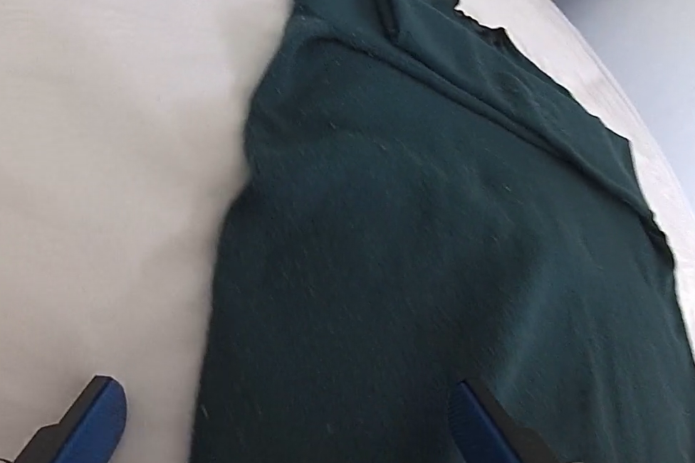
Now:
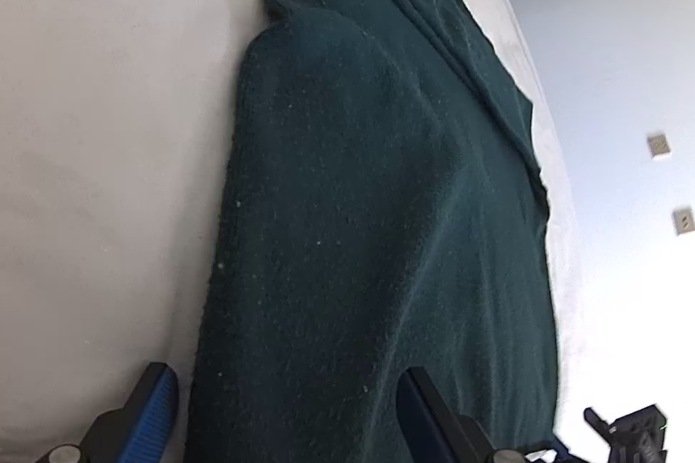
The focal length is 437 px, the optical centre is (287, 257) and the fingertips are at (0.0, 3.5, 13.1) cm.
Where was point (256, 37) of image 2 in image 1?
[233, 203]
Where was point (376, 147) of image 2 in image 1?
[416, 283]
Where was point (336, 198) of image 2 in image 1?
[355, 367]
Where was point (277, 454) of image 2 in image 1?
out of view
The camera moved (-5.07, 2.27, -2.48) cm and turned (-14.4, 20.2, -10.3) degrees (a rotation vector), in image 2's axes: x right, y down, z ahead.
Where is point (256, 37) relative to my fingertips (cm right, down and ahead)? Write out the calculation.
Match in image 1: (233, 203)
Lens distortion: large, but it has little effect on this depth
Corrected for the turn = (233, 203) rotated by (14.4, -20.2, 10.3) degrees = (76, 44)
Disparity in x = 76 - 256 = -180 px
Pixels from centre = 76 - 287 = -211 px
Depth = (focal length * move right - pixels from centre * move ahead) / disparity = (437 * (-5.07) - (-211) * (-2.48)) / (-180) = (-2215.59 - 523.28) / (-180) = -2738.87 / (-180) = 15.2 cm
Right of the camera ≈ -1.2 cm
Down from the camera ≈ -8.4 cm
From the fingertips = (right, down, depth) - fingertips = (-1.2, -8.4, 15.2) - (0.0, 3.5, 13.1) = (-1.2, -11.9, 2.1) cm
If I closed now, would that point be between the fingertips? no
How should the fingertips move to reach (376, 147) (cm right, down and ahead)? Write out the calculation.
Match in image 1: (416, 283)
Lens distortion: small
Corrected for the turn = (416, 283) rotated by (14.4, -20.2, 10.3) degrees = (262, 181)
Disparity in x = 262 - 376 = -114 px
Pixels from centre = 262 - 287 = -25 px
Depth = (focal length * move right - pixels from centre * move ahead) / disparity = (437 * (-5.07) - (-25) * (-2.48)) / (-114) = (-2215.59 - 62) / (-114) = -2277.59 / (-114) = 20.0 cm
Right of the camera ≈ 4.2 cm
Down from the camera ≈ -5.2 cm
From the fingertips = (right, down, depth) - fingertips = (4.2, -5.2, 20.0) - (0.0, 3.5, 13.1) = (4.2, -8.7, 6.9) cm
If I closed now, would that point be between the fingertips? no
